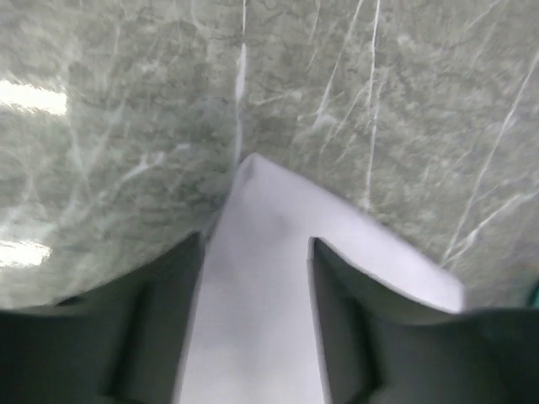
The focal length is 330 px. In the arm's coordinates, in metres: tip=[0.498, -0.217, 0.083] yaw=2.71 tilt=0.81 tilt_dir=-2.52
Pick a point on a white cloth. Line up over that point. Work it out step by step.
White cloth: pixel (253, 348)
Spot straight below the gripper: (211, 213)
Gap right in the image ~ 0.031 m
Gap up in the image ~ -0.106 m
Image right, in the arm's axes = (cos(yaw), sin(yaw)) = (cos(2.71), sin(2.71)) = (-0.908, 0.418)
Image up, in the arm's axes = (-sin(yaw), cos(yaw)) = (-0.418, -0.908)
Move = gap right * image right + gap up * image up = 0.031 * (-0.908, 0.418) + (-0.106) * (-0.418, -0.908) = (0.016, 0.109) m
New position = tip + move = (0.498, -0.217) + (0.016, 0.109) = (0.514, -0.108) m
Distance to move = sqrt(0.016**2 + 0.109**2) = 0.110 m
Lined up already (within 0.02 m)? 0.110 >= 0.02, so no
